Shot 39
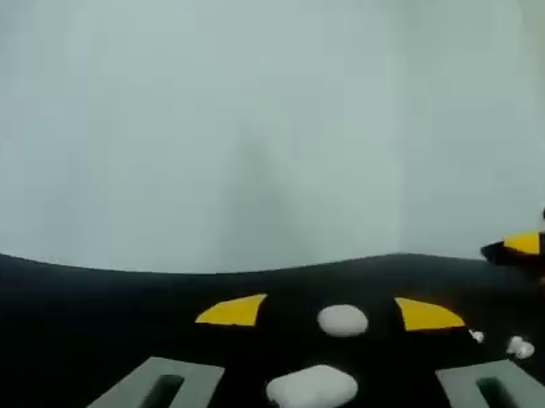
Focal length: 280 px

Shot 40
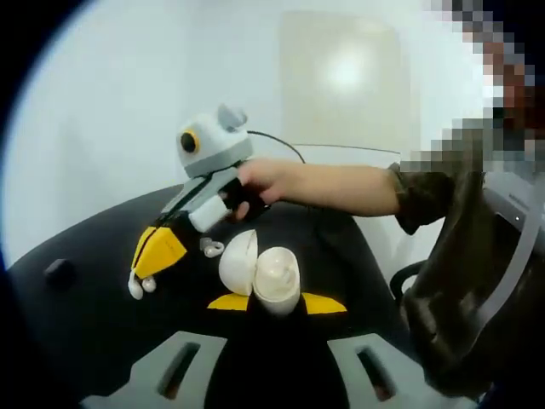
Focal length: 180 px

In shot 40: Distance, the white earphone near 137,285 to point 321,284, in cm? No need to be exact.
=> 16cm
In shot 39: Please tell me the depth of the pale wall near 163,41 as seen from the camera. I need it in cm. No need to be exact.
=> 46cm
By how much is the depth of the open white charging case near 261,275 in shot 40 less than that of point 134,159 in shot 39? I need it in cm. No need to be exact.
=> 36cm
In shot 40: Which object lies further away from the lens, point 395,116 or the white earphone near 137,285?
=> Point 395,116
